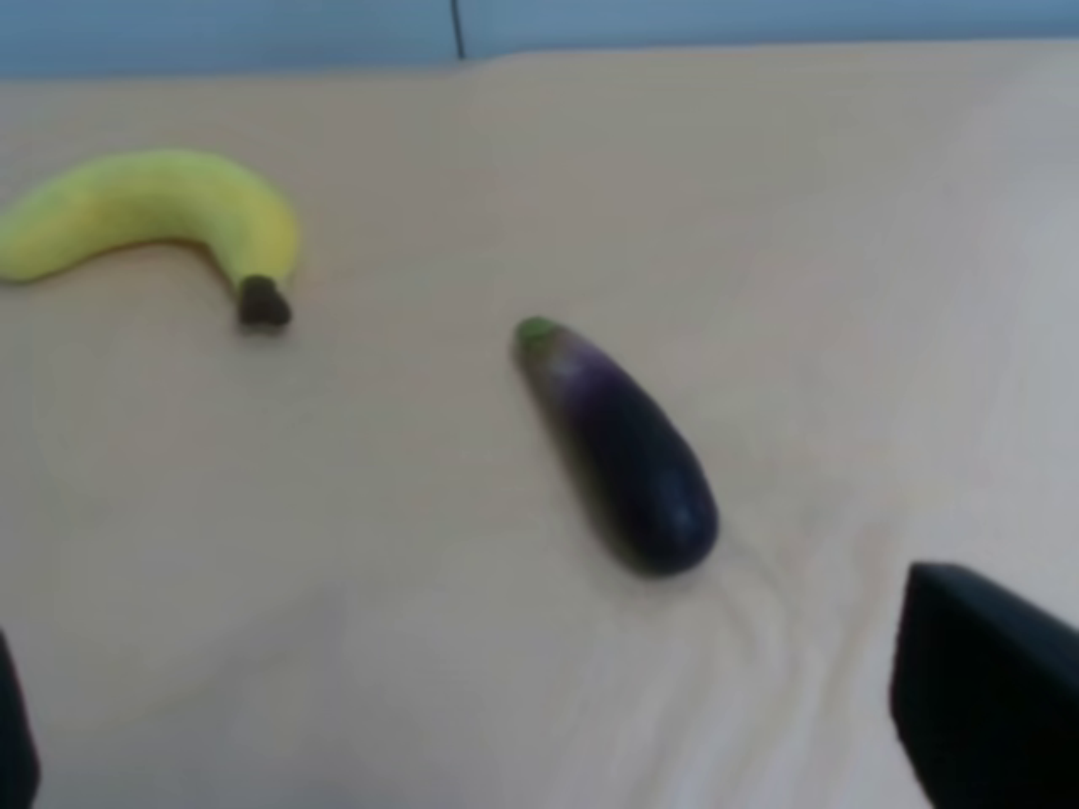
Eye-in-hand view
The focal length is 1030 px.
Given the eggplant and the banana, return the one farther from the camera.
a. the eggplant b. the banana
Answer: b. the banana
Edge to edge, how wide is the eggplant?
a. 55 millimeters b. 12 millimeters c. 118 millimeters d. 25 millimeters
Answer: a. 55 millimeters
